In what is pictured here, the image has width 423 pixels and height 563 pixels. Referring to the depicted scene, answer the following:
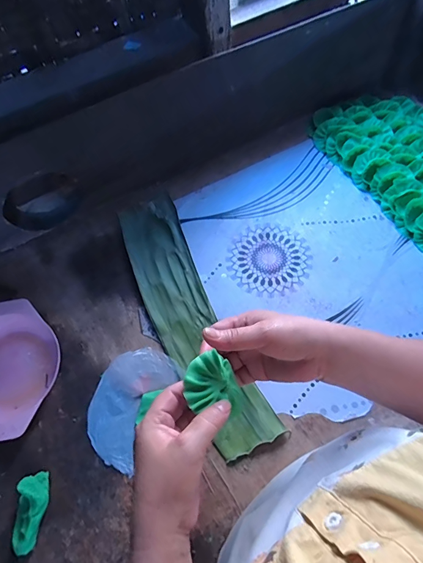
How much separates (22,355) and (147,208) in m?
0.296

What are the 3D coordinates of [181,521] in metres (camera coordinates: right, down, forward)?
(-0.021, 0.170, 0.265)

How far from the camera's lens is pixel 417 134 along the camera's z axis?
64.5 centimetres

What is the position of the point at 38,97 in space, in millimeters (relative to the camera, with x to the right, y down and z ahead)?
(-253, -269, 544)

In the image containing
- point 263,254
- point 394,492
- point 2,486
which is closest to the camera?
point 394,492

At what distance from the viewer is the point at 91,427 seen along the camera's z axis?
1.613ft

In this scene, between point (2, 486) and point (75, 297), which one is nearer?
point (2, 486)

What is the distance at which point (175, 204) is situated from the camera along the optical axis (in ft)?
2.085

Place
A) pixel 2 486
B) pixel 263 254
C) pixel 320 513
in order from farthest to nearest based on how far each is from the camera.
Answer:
pixel 263 254 → pixel 2 486 → pixel 320 513

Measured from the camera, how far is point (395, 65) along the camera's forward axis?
0.695 metres

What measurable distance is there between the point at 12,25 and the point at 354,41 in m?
0.538

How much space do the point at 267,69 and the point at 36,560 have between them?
74.4 cm

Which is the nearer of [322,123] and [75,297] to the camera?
[75,297]

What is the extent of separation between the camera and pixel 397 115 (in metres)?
0.665

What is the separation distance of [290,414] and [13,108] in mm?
581

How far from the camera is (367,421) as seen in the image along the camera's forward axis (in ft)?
1.592

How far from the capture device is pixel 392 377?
0.323 m

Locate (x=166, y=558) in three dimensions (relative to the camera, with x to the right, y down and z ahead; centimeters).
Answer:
(-3.1, 18.9, 25.4)

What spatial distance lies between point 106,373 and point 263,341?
10.95 inches

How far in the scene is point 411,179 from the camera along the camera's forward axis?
0.606m

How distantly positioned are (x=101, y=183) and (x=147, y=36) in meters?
0.245

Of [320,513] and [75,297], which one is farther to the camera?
[75,297]

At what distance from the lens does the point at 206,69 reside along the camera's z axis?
0.561 metres
